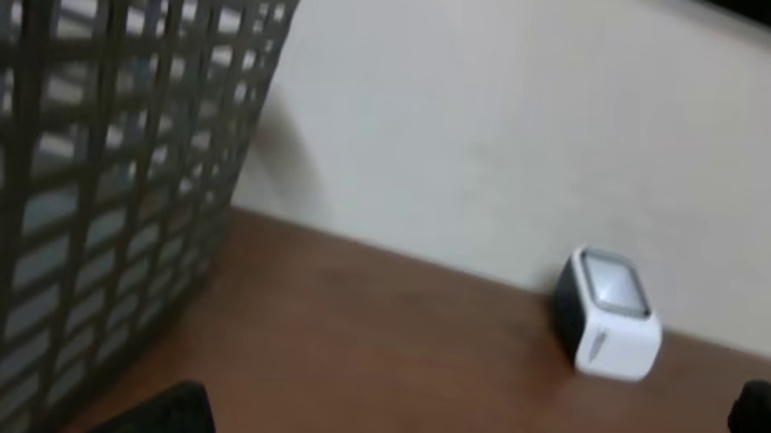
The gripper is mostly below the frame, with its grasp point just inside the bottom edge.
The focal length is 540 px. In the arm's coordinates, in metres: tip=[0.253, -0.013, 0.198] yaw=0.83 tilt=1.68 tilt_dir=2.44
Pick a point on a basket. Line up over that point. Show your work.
Basket: at (110, 24)
Going straight down, the gripper lands: below the image
Gap right in the image ~ -0.134 m
Gap up in the image ~ 0.111 m
Image right, in the arm's axes = (cos(yaw), sin(yaw)) = (cos(0.83), sin(0.83)) = (0.675, 0.738)
Image up, in the arm's axes = (-sin(yaw), cos(yaw)) = (-0.738, 0.675)
Move = gap right * image right + gap up * image up = -0.134 * (0.675, 0.738) + 0.111 * (-0.738, 0.675) = (-0.172, -0.024) m
New position = tip + move = (0.253, -0.013) + (-0.172, -0.024) = (0.081, -0.037) m
Length of the move = sqrt((-0.172)**2 + (-0.024)**2) = 0.174 m
Lined up already (within 0.02 m)? 0.174 >= 0.02, so no
